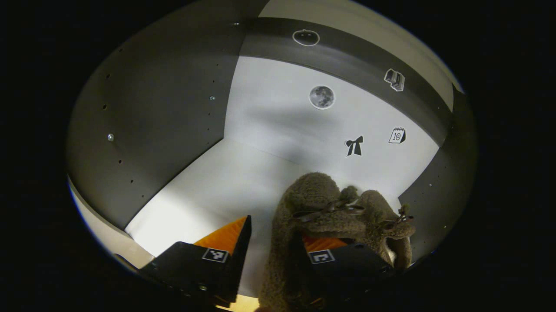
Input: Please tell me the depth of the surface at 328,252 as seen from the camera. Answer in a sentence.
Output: The z-distance from the camera to the surface at 328,252 is 6.4cm.
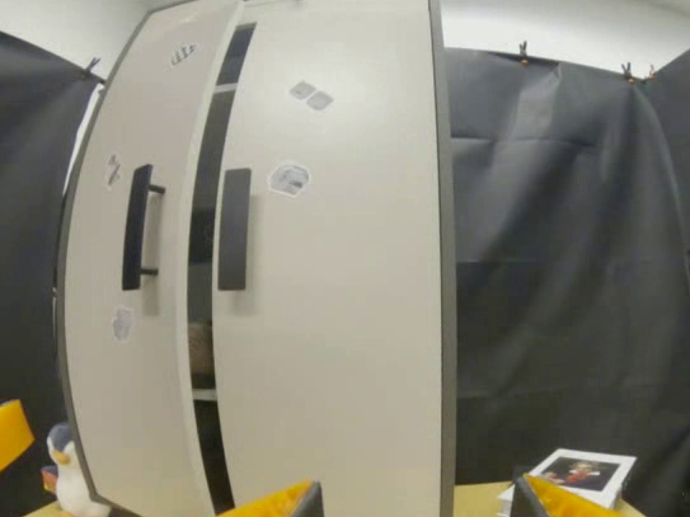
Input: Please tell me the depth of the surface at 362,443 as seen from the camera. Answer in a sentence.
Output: The z-distance from the camera to the surface at 362,443 is 39.6cm.
